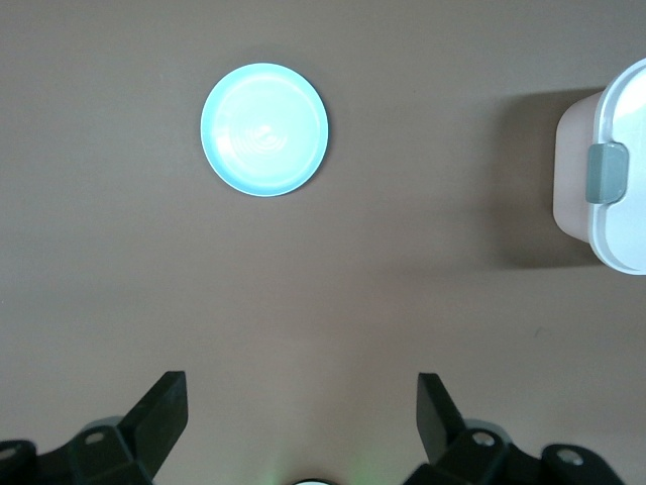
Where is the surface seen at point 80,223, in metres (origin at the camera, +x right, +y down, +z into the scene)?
(-0.392, -0.037, 0.619)

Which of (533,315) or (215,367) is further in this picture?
(215,367)

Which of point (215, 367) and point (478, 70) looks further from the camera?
point (215, 367)

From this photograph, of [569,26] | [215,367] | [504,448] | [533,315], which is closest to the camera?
[504,448]

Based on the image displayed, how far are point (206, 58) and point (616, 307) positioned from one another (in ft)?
2.400

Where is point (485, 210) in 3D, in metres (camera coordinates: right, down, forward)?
(0.240, -0.055, 0.589)

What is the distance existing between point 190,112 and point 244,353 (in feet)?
1.276

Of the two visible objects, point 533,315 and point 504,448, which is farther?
point 533,315

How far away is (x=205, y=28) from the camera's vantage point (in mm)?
555

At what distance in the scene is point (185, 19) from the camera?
554 mm

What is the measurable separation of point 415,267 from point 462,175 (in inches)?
6.11

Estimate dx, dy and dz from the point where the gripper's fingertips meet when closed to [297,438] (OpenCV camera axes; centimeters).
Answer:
(-4.0, 27.1, 51.5)

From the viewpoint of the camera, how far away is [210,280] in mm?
629

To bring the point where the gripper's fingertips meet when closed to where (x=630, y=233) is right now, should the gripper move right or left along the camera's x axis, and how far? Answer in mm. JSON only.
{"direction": "right", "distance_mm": 351}

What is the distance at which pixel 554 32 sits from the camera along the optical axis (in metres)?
0.537

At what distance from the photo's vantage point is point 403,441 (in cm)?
67.2

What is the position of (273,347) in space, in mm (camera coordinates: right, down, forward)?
(-88, 166, 647)

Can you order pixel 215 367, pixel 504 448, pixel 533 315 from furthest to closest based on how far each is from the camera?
pixel 215 367
pixel 533 315
pixel 504 448

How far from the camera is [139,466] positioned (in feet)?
0.287

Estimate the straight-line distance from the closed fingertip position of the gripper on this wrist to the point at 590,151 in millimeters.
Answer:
435

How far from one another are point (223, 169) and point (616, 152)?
0.493m

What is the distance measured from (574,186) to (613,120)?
0.341 ft

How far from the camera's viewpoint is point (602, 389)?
638 mm

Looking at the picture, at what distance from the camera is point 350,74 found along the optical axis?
55.9 cm

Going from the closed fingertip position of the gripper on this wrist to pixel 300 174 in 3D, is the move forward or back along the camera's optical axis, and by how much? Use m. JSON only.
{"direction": "forward", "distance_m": 0.416}

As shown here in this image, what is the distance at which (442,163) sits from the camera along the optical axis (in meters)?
0.578

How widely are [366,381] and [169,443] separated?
55.7cm
